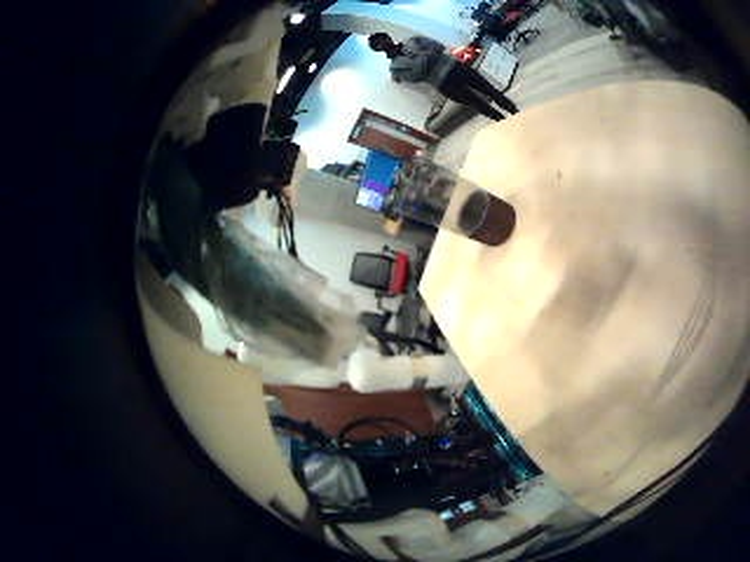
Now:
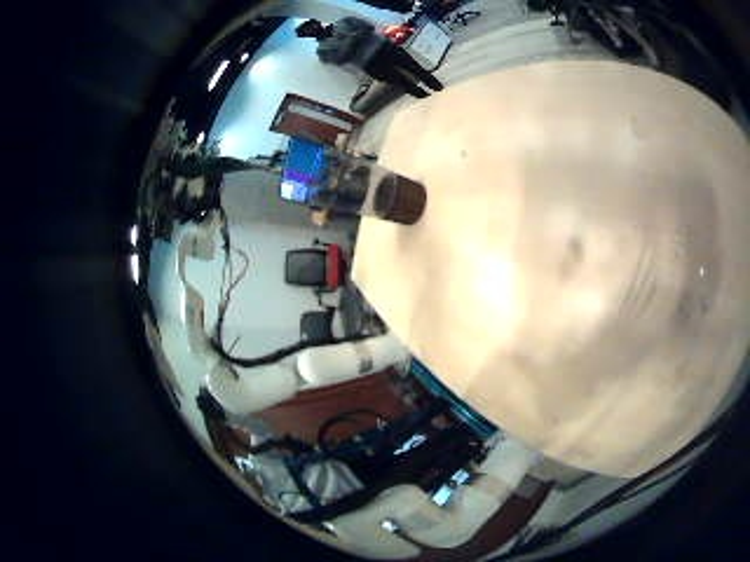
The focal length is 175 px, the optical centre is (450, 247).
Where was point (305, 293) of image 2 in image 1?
[366, 294]
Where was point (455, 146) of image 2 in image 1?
[548, 167]
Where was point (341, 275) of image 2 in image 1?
[404, 283]
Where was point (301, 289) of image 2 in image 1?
[362, 289]
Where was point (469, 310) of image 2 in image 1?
[552, 348]
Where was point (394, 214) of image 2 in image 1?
[481, 233]
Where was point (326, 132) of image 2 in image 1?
[402, 148]
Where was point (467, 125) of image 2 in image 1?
[560, 145]
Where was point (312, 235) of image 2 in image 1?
[383, 241]
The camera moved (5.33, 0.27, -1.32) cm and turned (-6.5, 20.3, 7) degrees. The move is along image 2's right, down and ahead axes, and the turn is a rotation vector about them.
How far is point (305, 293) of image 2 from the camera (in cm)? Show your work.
Same point in image 1: (366, 294)
Lens distortion: too large to triangulate
Estimated depth ≈ 169.0 cm
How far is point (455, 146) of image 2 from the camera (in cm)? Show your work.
Same point in image 1: (548, 167)
Lens distortion: too large to triangulate
Estimated depth ≈ 37.6 cm
